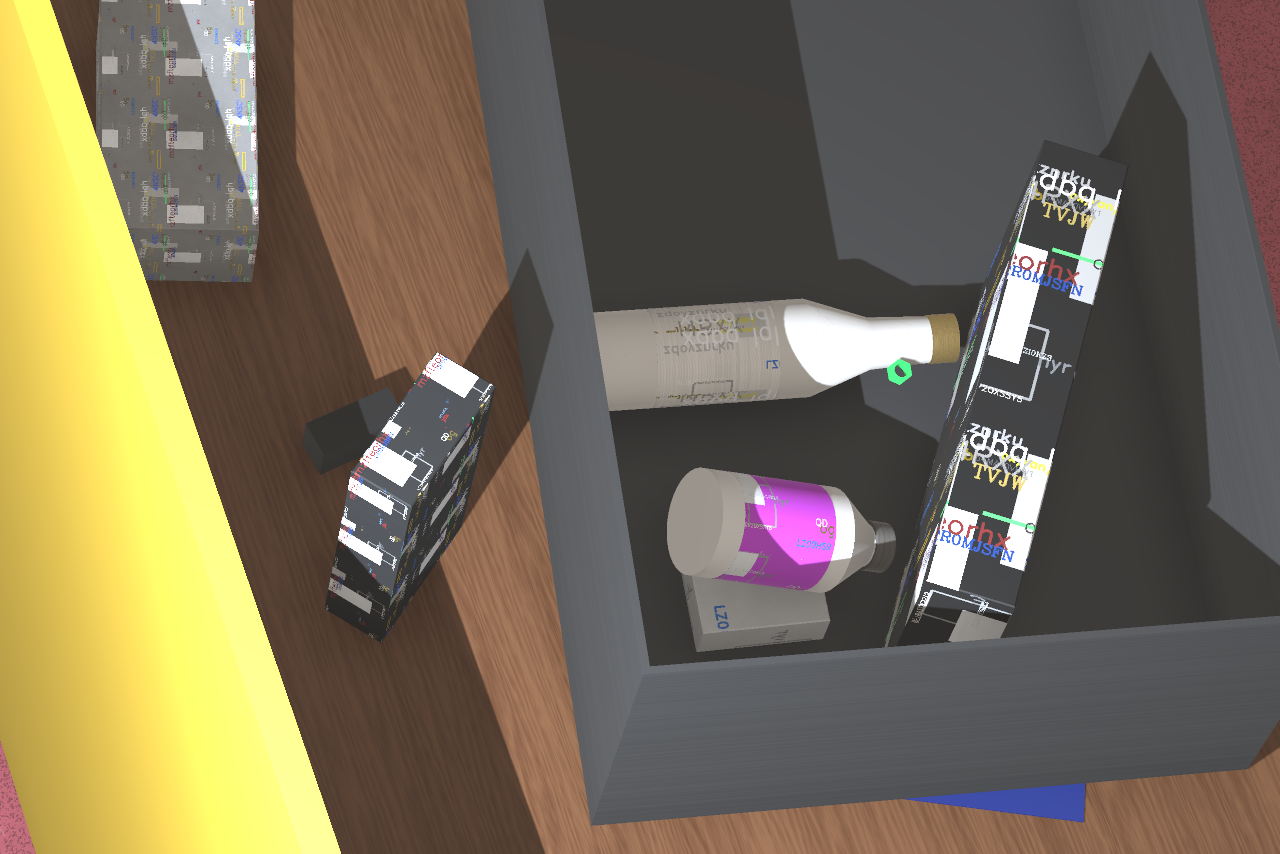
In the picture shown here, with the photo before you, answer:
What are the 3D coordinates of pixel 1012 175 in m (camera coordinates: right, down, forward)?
(0.235, -0.159, 3.082)

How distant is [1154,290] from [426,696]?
52.9 centimetres

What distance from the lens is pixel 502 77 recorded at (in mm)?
2969

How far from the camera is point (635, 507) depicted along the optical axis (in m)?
2.94

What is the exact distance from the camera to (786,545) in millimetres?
2834

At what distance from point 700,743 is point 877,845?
0.550 feet

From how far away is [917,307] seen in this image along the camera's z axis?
3029 mm

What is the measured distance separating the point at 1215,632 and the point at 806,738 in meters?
0.24

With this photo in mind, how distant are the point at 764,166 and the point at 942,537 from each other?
1.313ft

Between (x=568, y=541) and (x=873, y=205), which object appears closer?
(x=568, y=541)

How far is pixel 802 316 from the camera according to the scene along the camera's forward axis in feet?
9.67

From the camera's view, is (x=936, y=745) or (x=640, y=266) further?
(x=640, y=266)

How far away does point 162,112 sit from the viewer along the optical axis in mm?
2945

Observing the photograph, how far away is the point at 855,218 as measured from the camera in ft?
10.01

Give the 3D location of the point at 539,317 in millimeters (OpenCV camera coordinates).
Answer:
(-60, -65, 2899)

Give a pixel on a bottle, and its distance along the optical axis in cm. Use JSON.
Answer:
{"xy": [755, 350], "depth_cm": 293.4}

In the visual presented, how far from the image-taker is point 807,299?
9.911ft
